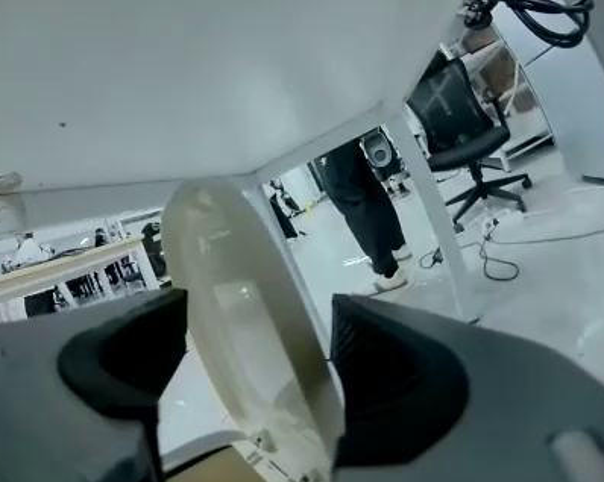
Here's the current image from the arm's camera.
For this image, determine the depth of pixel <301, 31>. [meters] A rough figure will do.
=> About 0.16 metres.
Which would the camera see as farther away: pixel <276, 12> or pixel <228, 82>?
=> Pixel <228, 82>.
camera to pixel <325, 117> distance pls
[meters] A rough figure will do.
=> About 0.48 metres.
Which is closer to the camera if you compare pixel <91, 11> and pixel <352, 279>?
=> Pixel <91, 11>.
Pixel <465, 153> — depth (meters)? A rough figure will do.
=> About 1.12 metres.
